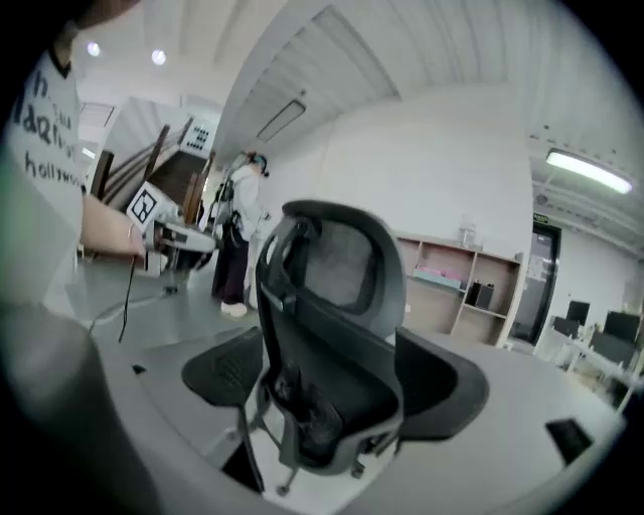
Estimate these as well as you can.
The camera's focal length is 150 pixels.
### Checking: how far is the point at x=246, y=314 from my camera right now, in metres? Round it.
1.42

